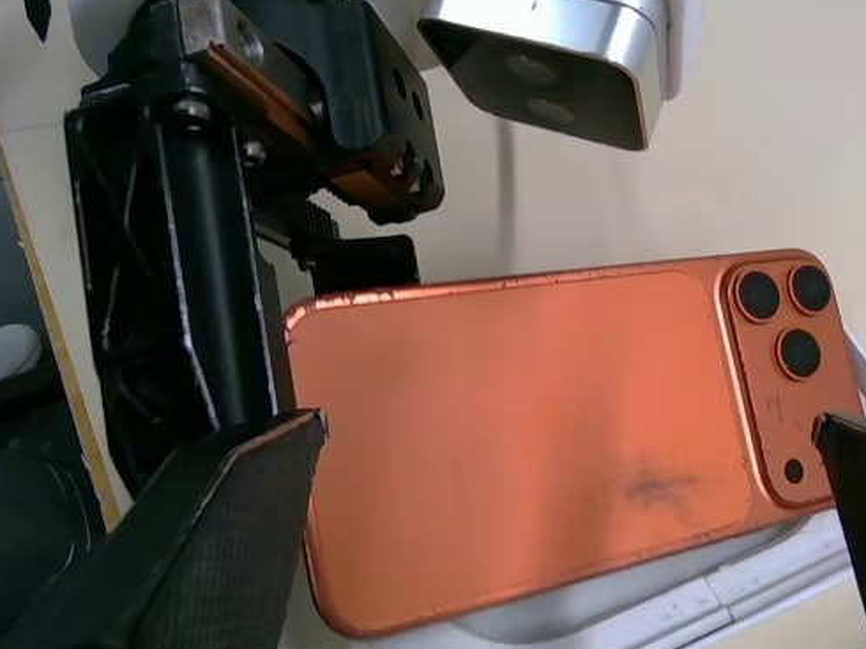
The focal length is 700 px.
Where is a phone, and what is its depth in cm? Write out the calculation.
Position in the image: (545, 432)
Opposite edges: (559, 272), (594, 576)
Apparent span = √((594 − 559)² + (576 − 272)²) = 306 px
Actual span ≈ 7.0 cm
Distance from the camera = focal length × actual span / apparent span = 700 × 7.0 / 306 = 16.0 cm
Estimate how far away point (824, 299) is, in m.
0.190
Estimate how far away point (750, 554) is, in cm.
20.1
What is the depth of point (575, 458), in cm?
15.5
